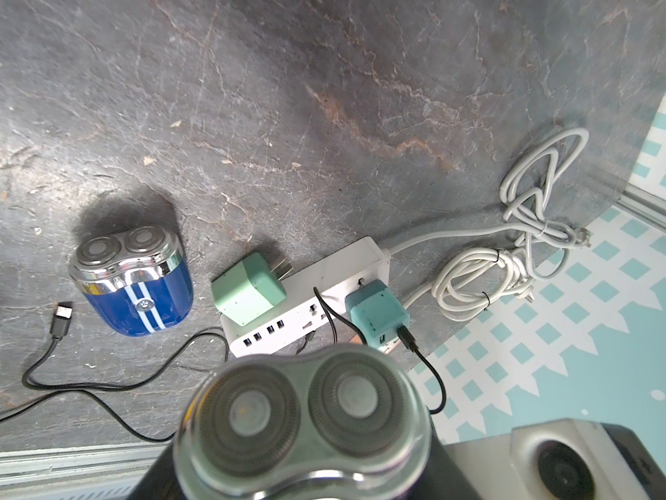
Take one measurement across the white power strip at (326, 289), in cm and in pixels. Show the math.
True size ≈ 15.4 cm
Edge pixels: (229, 342), (388, 256)
Size in pixels = √((388 - 229)² + (342 - 256)²) = 181 px
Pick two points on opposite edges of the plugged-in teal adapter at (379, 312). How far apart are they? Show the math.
True size ≈ 4.1 cm
Edge pixels: (358, 327), (398, 300)
Size in pixels = √((398 - 358)² + (327 - 300)²) = 48 px
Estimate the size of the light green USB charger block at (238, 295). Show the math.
True size ≈ 4.7 cm
Edge pixels: (218, 309), (272, 273)
Size in pixels = √((272 - 218)² + (309 - 273)²) = 65 px
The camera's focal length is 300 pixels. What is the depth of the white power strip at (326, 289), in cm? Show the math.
Depth = focal length · true size / size in pixels = 300 · 15.4 / 181 = 25.5 cm
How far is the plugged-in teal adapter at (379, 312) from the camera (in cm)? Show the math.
Depth = focal length · true size / size in pixels = 300 · 4.1 / 48 = 25.6 cm
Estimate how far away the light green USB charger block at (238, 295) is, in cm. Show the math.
Depth = focal length · true size / size in pixels = 300 · 4.7 / 65 = 21.7 cm
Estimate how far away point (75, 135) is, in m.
0.14
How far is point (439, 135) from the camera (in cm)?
24.4
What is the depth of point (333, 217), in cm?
24.9
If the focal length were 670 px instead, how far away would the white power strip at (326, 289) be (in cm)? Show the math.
Depth = focal length · true size / size in pixels = 670 · 15.4 / 181 = 57.0 cm
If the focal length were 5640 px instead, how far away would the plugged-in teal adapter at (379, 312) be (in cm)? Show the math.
Depth = focal length · true size / size in pixels = 5640 · 4.1 / 48 = 481.7 cm
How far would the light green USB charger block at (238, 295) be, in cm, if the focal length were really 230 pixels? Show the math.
Depth = focal length · true size / size in pixels = 230 · 4.7 / 65 = 16.6 cm
